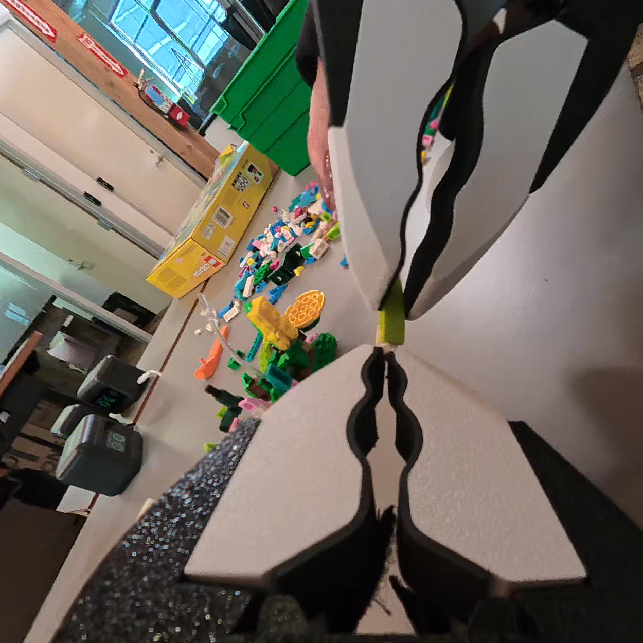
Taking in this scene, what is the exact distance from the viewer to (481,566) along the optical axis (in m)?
0.057

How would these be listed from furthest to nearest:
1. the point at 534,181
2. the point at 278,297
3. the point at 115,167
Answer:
the point at 115,167
the point at 278,297
the point at 534,181

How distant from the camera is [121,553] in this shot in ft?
0.221

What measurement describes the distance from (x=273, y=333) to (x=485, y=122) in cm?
16.6

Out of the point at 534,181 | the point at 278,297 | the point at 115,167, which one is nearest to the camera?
the point at 534,181

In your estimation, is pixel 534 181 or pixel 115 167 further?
pixel 115 167

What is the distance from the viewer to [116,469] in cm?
43.5

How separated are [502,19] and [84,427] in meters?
0.510

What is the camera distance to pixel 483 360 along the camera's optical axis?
0.175 m

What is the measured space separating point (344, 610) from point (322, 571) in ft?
0.377

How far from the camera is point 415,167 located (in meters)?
0.124

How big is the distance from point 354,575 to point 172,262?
27.74 inches

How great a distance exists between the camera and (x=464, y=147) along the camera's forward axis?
13.2 centimetres

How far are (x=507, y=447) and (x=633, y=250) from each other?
12.1 centimetres

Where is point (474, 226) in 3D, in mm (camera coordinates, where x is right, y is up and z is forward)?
(49, 30, 131)

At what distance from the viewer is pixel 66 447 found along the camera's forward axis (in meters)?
0.462

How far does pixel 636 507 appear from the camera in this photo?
0.099 meters

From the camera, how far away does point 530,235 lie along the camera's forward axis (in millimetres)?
200

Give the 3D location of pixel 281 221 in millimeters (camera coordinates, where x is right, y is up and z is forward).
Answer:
(-41, 114, 530)

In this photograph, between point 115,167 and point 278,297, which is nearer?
point 278,297

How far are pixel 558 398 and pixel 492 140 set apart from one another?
0.088m

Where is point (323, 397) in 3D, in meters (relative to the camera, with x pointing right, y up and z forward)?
(0.001, -0.019, 0.102)
